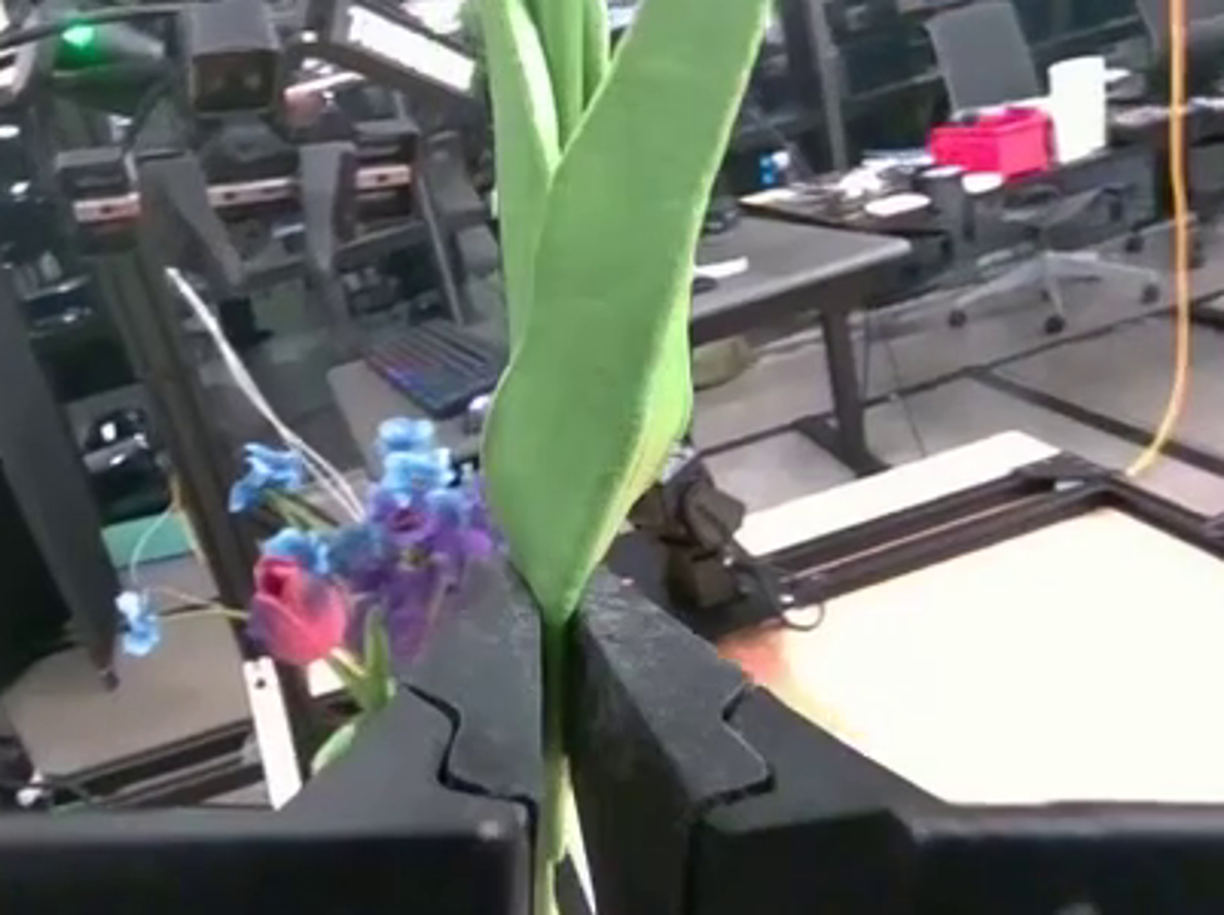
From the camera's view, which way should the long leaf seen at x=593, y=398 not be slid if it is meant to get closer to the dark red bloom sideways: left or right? right
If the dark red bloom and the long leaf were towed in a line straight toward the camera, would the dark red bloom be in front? no
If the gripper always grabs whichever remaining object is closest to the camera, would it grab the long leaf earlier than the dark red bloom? yes
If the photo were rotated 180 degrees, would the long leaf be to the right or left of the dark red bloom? left
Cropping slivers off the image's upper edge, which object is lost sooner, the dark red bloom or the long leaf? the long leaf
